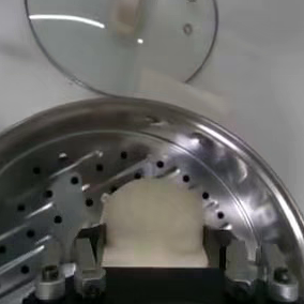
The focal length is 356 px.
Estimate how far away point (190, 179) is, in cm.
32.2
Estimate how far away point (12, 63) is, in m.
0.47
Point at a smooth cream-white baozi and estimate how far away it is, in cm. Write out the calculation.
Location: (152, 226)
Edge pixels: (105, 222), (203, 222)
Span in pixels = 203 - 105 = 98 px
True span: about 6.4 cm
Distance from the camera = focal length * true span / span in pixels = 356 * 6.4 / 98 = 23.2 cm
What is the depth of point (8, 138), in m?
0.24
